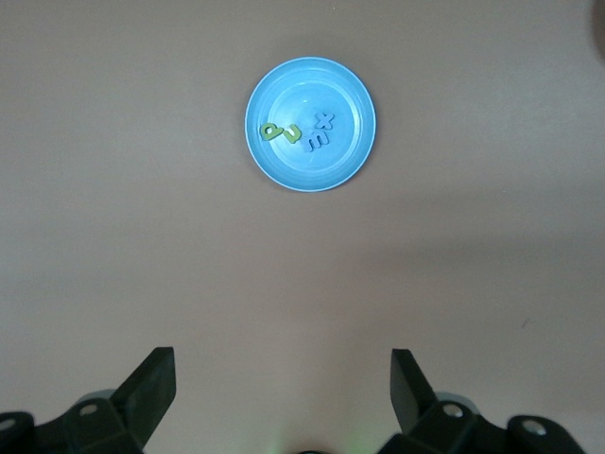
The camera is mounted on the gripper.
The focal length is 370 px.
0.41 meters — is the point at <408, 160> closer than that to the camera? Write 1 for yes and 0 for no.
0
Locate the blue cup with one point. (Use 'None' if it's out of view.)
None
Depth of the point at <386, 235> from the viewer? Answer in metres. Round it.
Approximately 0.61 meters.
